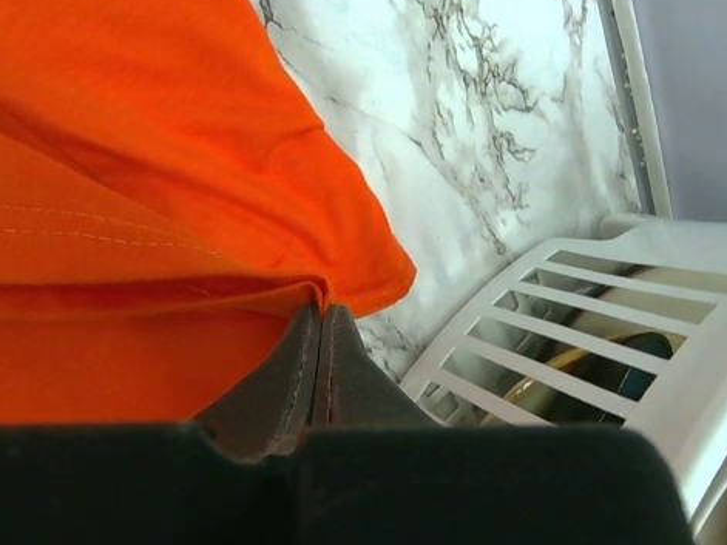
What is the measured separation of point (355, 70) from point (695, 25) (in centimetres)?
23.0

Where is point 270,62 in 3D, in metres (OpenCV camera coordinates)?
(-0.036, -0.082, 0.231)

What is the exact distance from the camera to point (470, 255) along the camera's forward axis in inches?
13.26

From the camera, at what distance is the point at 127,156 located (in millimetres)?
208

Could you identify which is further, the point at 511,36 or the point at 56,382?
the point at 511,36

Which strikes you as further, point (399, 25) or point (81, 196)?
point (399, 25)

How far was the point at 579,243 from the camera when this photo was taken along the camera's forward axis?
33.4 cm

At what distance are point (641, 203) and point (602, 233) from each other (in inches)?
2.14

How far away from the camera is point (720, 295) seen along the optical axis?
0.813 feet

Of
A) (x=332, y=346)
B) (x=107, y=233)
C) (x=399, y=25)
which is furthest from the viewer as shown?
(x=399, y=25)

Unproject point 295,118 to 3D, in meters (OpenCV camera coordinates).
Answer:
(-0.027, -0.062, 0.240)

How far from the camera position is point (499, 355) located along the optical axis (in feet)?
0.923

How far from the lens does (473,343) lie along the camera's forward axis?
0.980 ft

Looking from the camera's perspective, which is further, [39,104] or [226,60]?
[226,60]

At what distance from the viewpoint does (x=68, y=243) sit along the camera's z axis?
186mm

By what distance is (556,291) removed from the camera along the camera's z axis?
29.8 centimetres

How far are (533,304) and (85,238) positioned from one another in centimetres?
21.1

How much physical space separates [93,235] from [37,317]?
0.032 metres

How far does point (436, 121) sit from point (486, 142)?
0.039 metres

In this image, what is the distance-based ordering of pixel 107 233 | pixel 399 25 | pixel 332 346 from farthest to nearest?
pixel 399 25, pixel 107 233, pixel 332 346

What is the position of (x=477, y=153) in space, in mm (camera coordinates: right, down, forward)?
(61, -64, 322)

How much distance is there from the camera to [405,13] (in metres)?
0.276

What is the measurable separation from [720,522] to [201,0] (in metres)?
0.343
